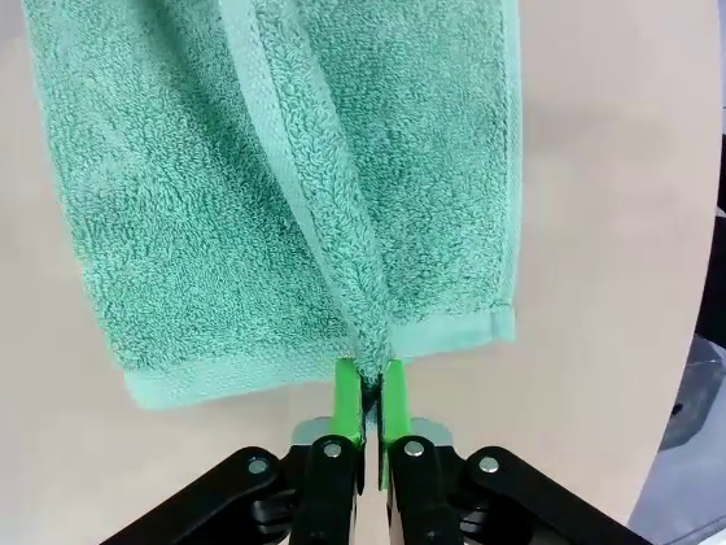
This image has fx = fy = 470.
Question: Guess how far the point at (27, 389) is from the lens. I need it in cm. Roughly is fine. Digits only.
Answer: 20

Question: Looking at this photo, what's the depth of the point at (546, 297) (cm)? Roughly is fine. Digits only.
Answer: 20

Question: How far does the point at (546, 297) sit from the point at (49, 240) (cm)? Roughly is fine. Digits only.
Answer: 22

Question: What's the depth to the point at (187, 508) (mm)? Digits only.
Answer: 90

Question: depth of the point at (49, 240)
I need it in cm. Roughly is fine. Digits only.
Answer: 17

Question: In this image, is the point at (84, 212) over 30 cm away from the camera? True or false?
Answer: false

